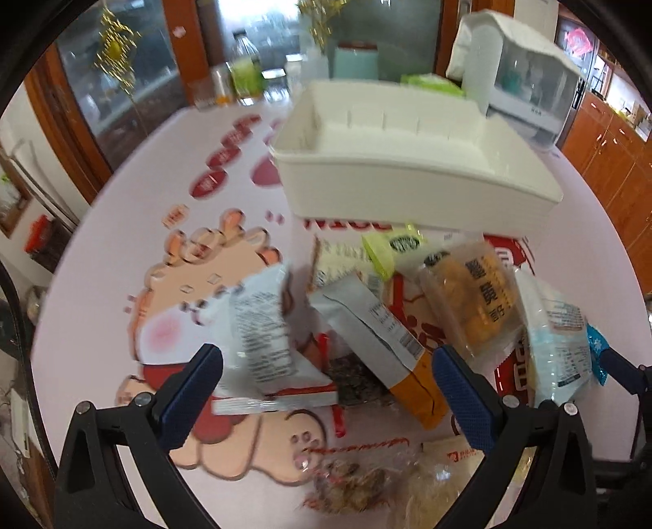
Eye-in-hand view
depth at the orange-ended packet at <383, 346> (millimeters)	154
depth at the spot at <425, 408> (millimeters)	142
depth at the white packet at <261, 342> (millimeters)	144
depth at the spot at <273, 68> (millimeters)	440
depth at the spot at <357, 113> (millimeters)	347
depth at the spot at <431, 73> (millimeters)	457
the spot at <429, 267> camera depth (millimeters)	183
